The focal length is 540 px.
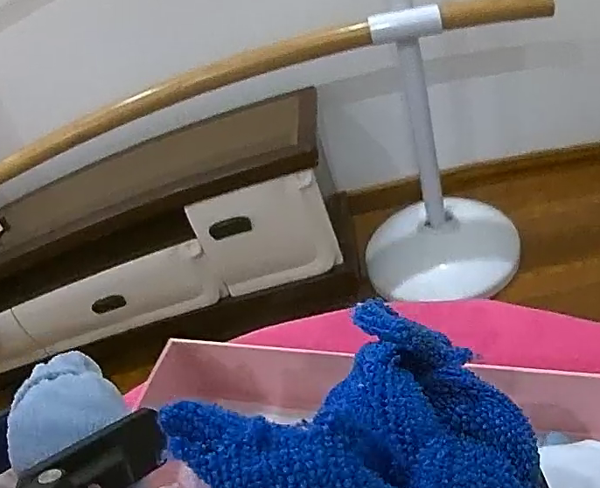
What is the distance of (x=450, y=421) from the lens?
3.64 inches

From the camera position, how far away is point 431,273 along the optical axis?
1.287m

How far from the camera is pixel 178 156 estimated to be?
130.5 cm

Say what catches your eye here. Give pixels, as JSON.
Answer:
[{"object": "light blue cloth", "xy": [61, 400]}]

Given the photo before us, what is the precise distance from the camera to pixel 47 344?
1.433 m

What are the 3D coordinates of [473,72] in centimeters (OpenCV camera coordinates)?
(45.0, -48.7, 138.5)

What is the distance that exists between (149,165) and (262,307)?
474 millimetres

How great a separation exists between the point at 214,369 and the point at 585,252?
1.244 m

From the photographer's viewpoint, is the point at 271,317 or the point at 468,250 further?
the point at 271,317

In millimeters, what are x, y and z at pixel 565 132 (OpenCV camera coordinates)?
(781, -367, 1482)

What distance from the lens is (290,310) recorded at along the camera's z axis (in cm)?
142.6

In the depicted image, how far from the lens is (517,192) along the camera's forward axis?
1.500 metres

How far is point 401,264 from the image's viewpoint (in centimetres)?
133.3

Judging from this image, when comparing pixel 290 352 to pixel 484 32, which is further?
pixel 484 32

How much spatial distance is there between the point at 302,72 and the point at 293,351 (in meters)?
1.218

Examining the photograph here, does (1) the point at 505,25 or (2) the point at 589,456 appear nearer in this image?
(2) the point at 589,456

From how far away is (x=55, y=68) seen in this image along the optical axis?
1.321 meters

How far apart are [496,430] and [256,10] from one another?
52.61 inches
